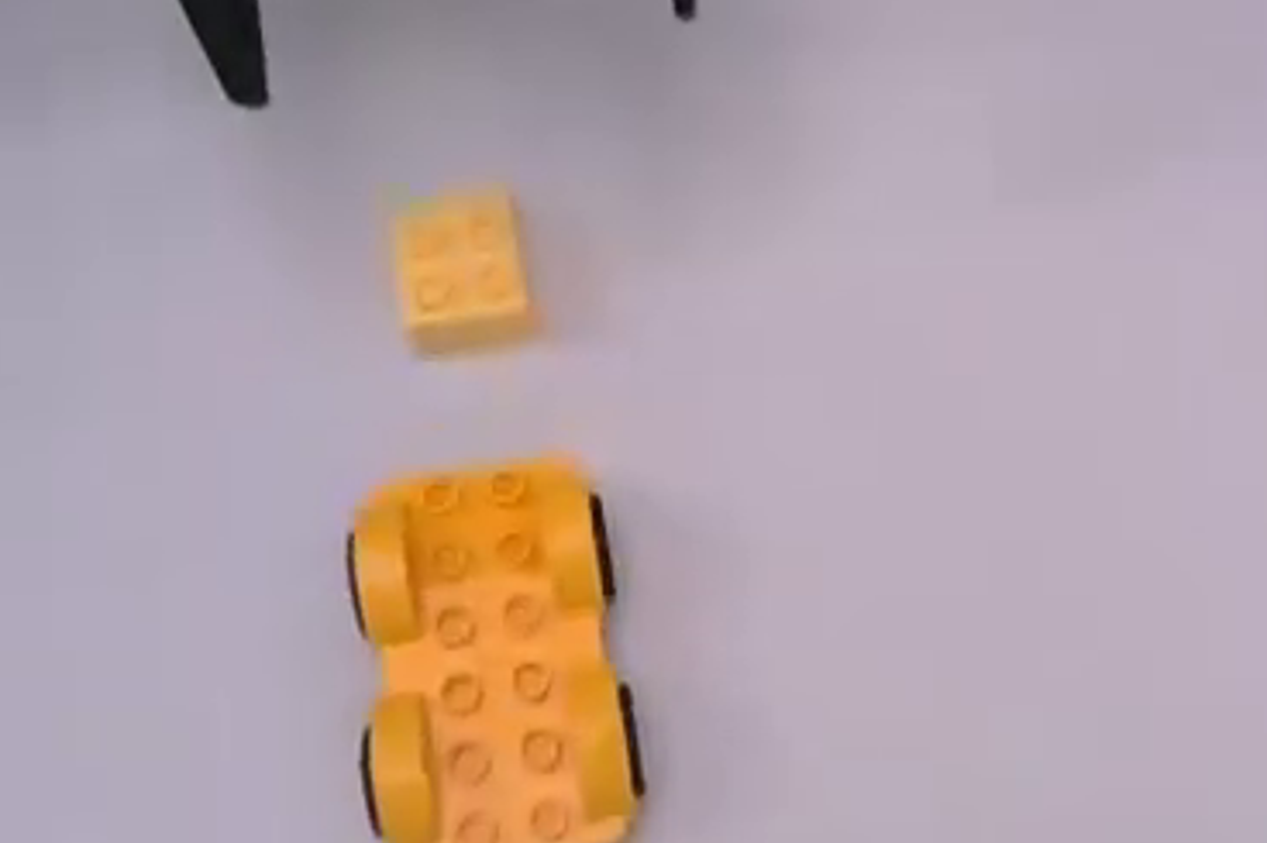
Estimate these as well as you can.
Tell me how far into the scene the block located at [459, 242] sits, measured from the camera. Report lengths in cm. 35.7 cm.
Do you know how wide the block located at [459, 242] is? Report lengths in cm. 3.3 cm.
